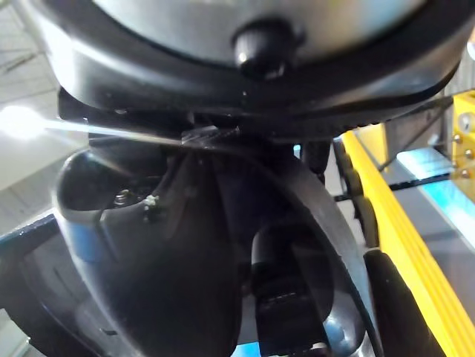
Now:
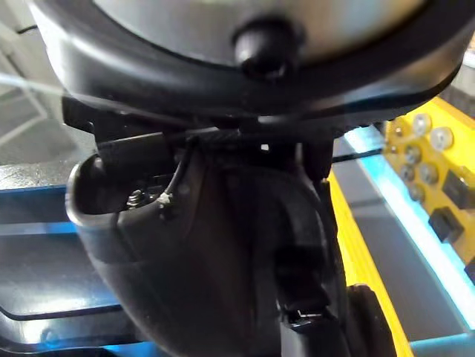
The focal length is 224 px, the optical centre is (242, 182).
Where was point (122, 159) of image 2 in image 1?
moved
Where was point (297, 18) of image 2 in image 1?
on the gripper
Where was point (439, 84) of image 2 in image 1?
on the gripper
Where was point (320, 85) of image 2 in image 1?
on the gripper
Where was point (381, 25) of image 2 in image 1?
on the gripper
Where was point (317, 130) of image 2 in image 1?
on the gripper
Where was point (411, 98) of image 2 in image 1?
on the gripper
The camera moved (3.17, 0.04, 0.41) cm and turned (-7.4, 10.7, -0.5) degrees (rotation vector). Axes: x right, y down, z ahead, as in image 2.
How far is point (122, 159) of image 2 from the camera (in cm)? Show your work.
Same point in image 1: it moved, so can't triangulate
Depth by eye ≈ 6.6 cm
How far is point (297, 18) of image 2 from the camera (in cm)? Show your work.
Same point in image 1: it moves with the camera, so can't triangulate
Depth by eye ≈ 4.3 cm
